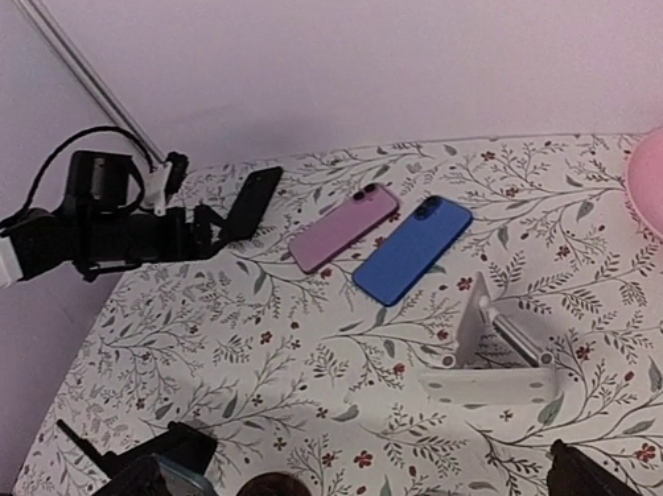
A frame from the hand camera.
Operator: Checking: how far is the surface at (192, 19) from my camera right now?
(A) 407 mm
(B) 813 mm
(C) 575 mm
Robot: (C) 575 mm
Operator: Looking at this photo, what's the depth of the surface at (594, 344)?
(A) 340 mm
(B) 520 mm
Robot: (A) 340 mm
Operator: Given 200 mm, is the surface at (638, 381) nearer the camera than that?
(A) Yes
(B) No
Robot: (B) No
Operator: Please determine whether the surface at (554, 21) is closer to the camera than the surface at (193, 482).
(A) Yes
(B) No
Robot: (B) No
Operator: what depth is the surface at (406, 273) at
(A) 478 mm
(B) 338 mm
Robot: (A) 478 mm
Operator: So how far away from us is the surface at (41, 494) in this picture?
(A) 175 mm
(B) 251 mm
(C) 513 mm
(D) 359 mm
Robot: (C) 513 mm
